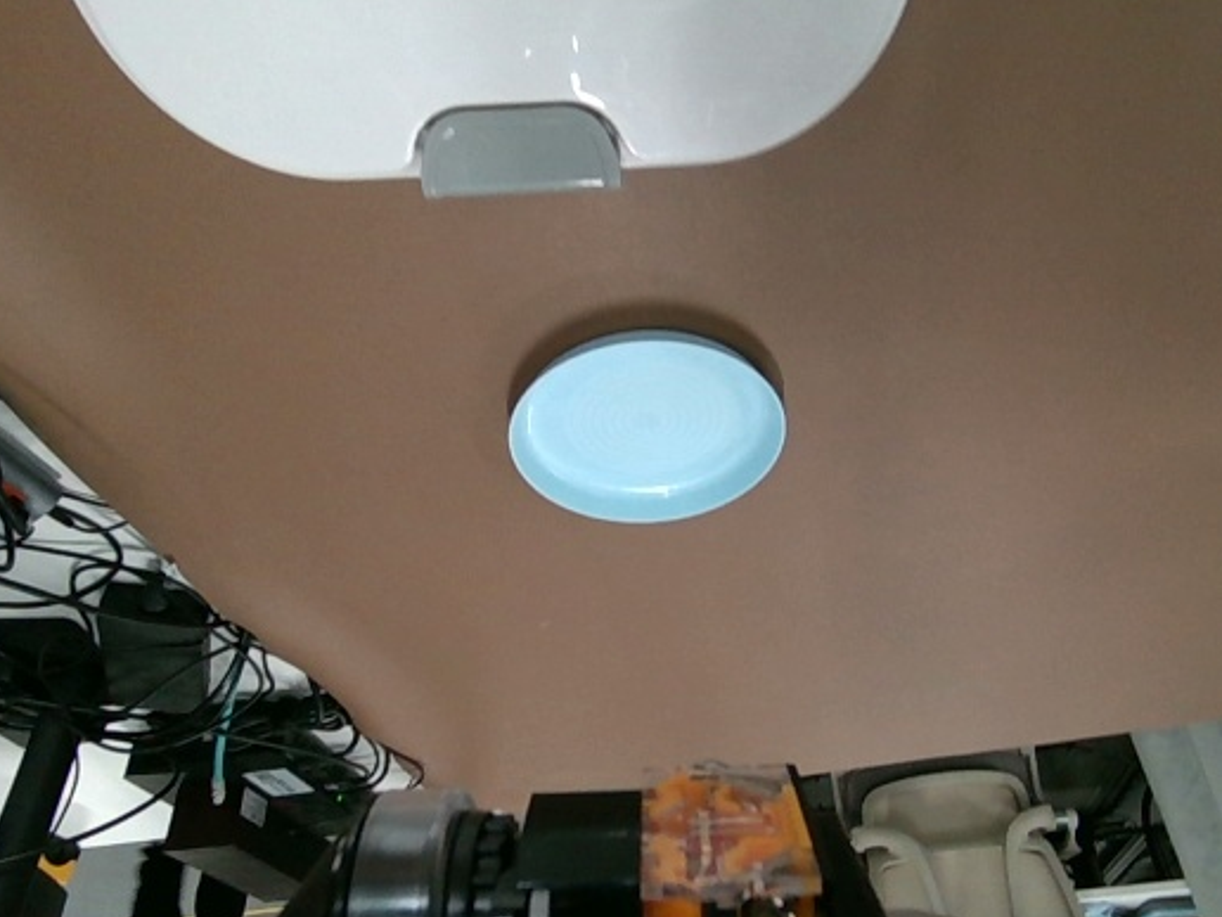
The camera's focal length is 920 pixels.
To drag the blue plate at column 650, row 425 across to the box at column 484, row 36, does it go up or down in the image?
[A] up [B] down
[A]
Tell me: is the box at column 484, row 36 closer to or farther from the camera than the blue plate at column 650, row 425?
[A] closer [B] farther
[A]
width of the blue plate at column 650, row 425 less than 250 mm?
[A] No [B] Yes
[B]
